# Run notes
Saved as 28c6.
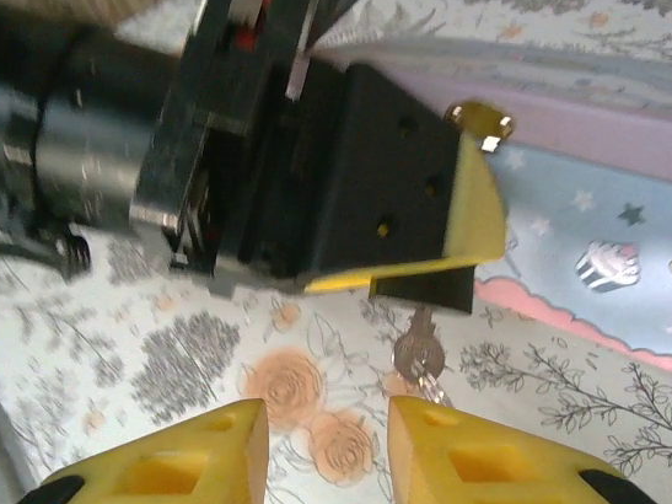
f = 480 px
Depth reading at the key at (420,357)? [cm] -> I'd estimate 23.0 cm.
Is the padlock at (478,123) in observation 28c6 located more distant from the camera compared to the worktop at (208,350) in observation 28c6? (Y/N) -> N
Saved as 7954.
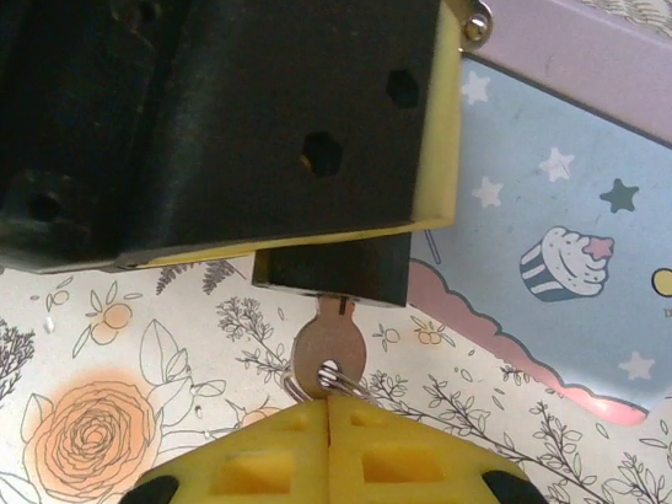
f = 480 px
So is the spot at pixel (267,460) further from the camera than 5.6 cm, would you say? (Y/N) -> Y
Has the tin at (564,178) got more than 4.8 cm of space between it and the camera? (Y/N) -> Y
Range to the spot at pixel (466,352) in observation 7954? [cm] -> Looks like 18.7 cm.
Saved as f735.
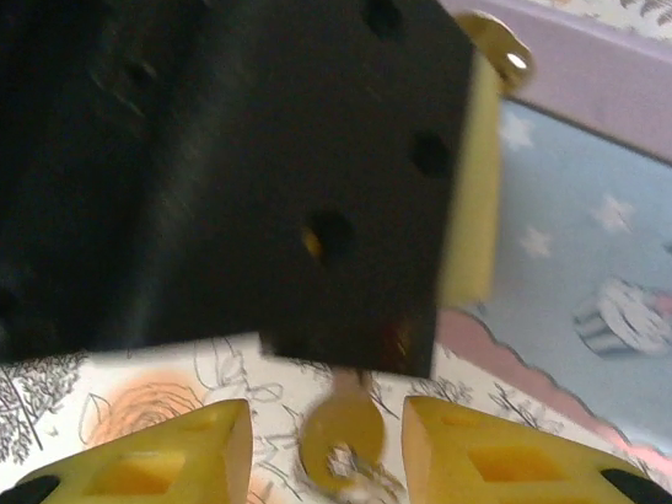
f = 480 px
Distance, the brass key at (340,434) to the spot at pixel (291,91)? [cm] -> Just about 13.3 cm.
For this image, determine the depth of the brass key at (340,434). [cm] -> Roughly 15.8 cm.
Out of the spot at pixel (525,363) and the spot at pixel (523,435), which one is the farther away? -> The spot at pixel (525,363) is further away.
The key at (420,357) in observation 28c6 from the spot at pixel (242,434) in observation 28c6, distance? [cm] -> ~16.5 cm
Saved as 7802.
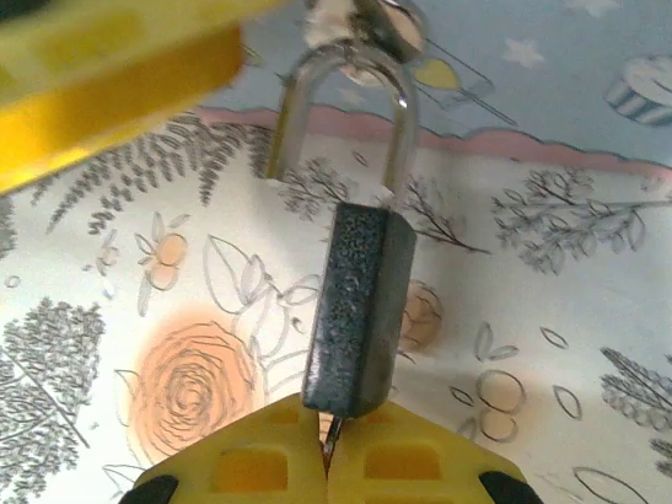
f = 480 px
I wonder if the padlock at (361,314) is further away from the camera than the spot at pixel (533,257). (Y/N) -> N
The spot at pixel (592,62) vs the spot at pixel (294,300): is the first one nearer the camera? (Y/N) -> Y
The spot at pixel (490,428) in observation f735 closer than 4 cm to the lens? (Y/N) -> N
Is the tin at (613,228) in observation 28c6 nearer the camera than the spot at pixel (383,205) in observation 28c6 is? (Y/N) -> N
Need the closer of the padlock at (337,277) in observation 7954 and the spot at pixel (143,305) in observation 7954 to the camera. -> Should be the padlock at (337,277) in observation 7954.
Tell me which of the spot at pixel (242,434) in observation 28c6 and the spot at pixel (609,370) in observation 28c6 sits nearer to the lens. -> The spot at pixel (242,434) in observation 28c6 is closest.
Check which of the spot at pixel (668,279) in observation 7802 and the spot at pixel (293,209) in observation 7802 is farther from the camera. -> That's the spot at pixel (293,209) in observation 7802.
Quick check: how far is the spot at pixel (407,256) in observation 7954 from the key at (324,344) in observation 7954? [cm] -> About 2.4 cm apart.
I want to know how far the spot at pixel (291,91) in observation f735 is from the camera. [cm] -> I'd say 4.9 cm.
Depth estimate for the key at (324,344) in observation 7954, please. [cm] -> About 9.6 cm from the camera.
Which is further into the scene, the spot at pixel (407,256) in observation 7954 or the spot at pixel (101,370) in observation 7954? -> The spot at pixel (101,370) in observation 7954 is more distant.
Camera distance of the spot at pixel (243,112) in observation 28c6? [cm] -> Its depth is about 9.5 cm.
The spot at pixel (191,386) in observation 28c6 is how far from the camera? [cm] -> 24.6 cm or so.
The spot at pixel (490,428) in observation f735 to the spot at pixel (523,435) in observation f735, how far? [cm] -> About 0.5 cm, straight-line.
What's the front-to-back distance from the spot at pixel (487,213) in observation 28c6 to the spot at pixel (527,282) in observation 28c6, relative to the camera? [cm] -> The spot at pixel (527,282) in observation 28c6 is farther by 2.8 cm.
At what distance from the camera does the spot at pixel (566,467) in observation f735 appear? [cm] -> 6.6 cm.
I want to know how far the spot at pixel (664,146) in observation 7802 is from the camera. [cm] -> That's 9.3 cm.
